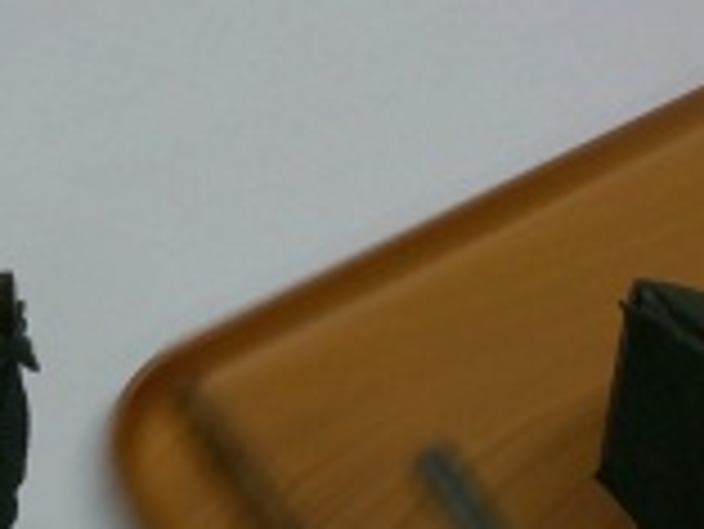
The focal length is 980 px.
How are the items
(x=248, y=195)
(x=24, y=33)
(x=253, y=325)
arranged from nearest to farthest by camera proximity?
(x=253, y=325) → (x=248, y=195) → (x=24, y=33)

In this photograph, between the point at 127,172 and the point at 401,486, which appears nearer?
the point at 401,486

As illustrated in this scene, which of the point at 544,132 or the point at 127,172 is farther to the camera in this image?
the point at 544,132

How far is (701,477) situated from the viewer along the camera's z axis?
0.09 meters

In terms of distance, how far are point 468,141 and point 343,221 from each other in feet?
0.19

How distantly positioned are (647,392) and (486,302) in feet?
0.60

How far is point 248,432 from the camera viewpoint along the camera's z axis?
0.807 ft

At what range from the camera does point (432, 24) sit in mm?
374

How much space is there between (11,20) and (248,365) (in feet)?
0.62

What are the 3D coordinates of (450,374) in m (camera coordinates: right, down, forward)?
(0.025, 0.029, 0.262)

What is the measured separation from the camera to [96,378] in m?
0.26

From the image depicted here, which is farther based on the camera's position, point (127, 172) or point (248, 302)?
point (127, 172)

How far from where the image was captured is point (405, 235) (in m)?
0.28

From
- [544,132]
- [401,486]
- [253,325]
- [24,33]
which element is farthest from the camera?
[24,33]

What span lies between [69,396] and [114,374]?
1.4 centimetres

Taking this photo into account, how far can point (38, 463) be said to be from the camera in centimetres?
23.9

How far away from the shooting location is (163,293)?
0.918 feet

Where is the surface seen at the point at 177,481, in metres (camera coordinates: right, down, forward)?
(-0.043, 0.054, 0.234)

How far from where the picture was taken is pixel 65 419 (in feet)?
0.82

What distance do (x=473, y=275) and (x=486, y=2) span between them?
14.4 cm

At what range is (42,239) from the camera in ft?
0.95

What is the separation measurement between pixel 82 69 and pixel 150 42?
0.091 ft

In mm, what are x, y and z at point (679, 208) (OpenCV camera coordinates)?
(98, -16, 310)
